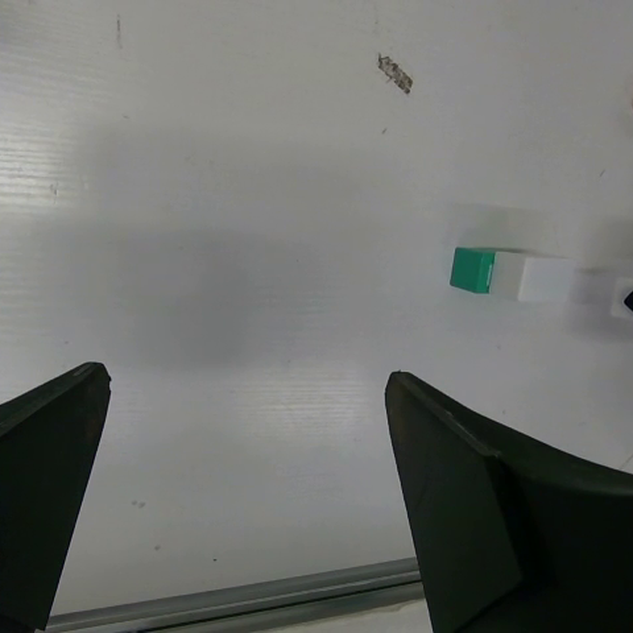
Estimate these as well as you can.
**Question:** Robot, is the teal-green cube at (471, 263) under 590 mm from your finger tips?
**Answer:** Yes

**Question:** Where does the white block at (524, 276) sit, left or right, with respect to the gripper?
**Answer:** right

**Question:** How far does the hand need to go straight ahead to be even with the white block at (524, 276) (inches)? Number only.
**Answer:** 6.3

